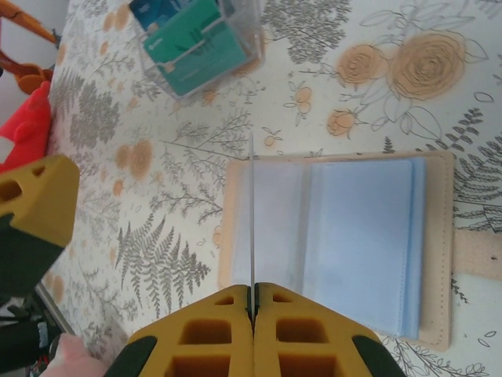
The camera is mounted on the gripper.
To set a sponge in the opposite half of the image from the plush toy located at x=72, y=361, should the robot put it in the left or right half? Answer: right
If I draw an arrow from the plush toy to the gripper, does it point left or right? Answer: right
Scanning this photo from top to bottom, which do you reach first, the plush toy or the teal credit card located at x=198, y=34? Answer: the teal credit card
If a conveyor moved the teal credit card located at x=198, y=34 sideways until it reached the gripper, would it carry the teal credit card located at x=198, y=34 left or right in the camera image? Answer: right
